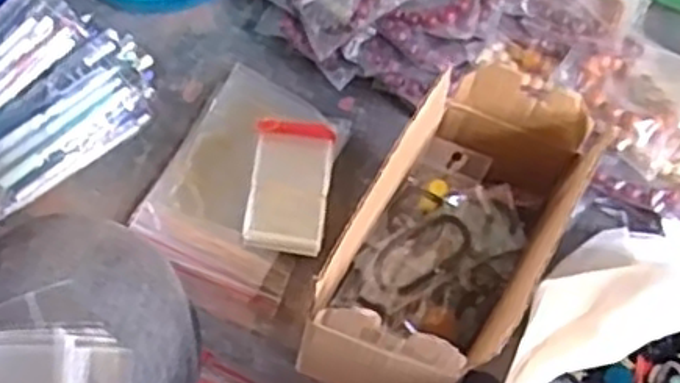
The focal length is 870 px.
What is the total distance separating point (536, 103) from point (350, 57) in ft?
0.673

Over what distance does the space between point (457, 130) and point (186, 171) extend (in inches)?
9.09

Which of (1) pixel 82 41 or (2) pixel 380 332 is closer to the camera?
(2) pixel 380 332

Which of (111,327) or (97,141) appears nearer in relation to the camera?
(111,327)

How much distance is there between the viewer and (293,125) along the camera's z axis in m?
0.761

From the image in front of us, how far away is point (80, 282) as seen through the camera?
1.305 feet

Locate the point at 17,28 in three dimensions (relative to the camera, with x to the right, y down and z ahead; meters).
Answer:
(-0.270, -0.136, 0.721)

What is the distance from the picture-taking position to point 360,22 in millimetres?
759

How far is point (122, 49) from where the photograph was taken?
2.408ft

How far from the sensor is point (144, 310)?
0.414 meters

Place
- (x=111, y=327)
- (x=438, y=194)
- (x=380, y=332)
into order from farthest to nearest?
1. (x=438, y=194)
2. (x=380, y=332)
3. (x=111, y=327)

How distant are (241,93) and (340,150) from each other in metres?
0.102

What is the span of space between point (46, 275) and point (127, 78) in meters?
0.356

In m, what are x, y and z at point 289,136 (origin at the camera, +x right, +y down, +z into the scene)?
(-0.044, -0.047, 0.755)

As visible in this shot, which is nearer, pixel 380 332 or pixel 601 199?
pixel 380 332

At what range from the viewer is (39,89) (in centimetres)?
71.1

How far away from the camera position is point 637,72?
2.459ft

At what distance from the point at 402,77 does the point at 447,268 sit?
0.738ft

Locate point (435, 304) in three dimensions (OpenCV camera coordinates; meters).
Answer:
(0.065, 0.077, 0.598)

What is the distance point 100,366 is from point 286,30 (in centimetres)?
47.0

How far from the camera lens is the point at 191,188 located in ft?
2.395

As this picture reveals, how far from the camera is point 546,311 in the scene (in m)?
0.616

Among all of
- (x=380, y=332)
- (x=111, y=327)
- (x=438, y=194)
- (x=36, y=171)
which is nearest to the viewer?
(x=111, y=327)
